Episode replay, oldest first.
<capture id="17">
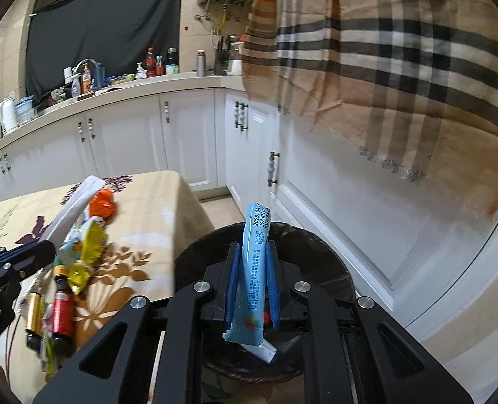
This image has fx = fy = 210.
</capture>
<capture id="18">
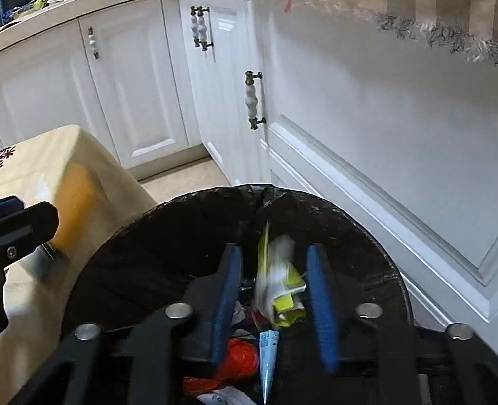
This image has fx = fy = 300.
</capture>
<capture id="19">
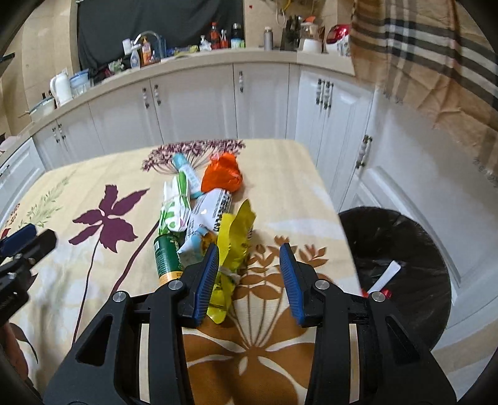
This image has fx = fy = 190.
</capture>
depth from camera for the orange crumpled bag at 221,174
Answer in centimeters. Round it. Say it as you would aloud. Nineteen centimetres.
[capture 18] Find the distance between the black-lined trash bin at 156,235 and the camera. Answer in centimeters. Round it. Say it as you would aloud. Thirty centimetres.
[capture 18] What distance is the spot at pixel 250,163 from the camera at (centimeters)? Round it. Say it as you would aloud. Seventy-five centimetres.
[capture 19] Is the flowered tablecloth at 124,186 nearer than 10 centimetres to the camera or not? No.
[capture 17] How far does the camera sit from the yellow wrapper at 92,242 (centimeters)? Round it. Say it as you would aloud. Nineteen centimetres.
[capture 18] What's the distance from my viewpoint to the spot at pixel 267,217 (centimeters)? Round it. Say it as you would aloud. Thirty centimetres.
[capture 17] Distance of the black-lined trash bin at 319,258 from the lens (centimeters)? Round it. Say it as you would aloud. Thirty-three centimetres.
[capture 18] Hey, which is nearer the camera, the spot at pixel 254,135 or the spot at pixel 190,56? The spot at pixel 254,135.
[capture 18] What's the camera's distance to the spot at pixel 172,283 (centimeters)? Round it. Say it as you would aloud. Thirty-one centimetres.
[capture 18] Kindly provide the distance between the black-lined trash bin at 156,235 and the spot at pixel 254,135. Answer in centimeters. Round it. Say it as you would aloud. Forty centimetres.
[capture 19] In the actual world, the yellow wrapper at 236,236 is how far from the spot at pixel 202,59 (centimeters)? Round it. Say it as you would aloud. Ninety-four centimetres.
